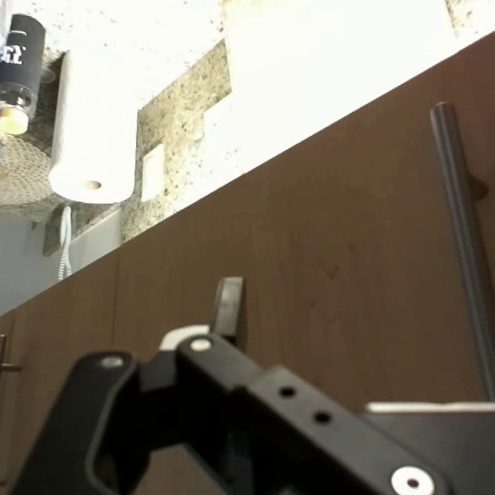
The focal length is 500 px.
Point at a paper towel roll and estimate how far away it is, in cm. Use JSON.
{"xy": [97, 111], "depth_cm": 100.1}
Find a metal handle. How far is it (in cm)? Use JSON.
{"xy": [460, 184], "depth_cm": 24.0}
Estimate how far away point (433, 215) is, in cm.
26.6
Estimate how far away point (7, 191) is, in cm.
133.8
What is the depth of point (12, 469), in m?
0.575
